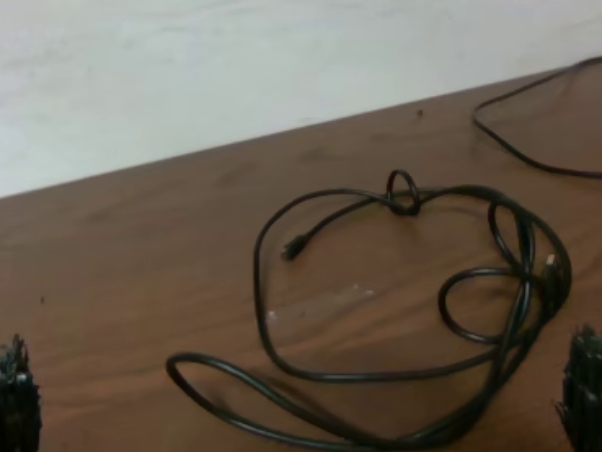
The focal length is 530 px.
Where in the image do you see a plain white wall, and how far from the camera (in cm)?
[178,28], 53.7 cm

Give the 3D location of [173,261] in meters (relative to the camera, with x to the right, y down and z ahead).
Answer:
(-0.104, 0.029, 0.430)

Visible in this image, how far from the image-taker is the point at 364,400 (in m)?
0.291

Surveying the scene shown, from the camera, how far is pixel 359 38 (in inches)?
22.64

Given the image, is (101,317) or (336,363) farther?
(101,317)

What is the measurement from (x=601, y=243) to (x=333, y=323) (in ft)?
0.615

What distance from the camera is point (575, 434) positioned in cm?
8.6

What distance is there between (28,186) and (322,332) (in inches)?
16.91

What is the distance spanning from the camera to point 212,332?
0.355 metres

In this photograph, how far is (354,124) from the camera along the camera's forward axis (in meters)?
0.589

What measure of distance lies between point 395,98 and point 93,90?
1.110 ft

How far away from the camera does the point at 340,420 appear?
0.283m

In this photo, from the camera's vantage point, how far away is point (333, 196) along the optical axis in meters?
0.470

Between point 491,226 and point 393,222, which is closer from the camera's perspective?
point 491,226

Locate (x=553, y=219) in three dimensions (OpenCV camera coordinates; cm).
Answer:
(18.4, -0.5, 38.8)

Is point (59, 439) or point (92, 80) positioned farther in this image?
point (92, 80)

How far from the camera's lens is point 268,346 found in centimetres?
33.3

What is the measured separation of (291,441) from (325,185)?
26.1 cm
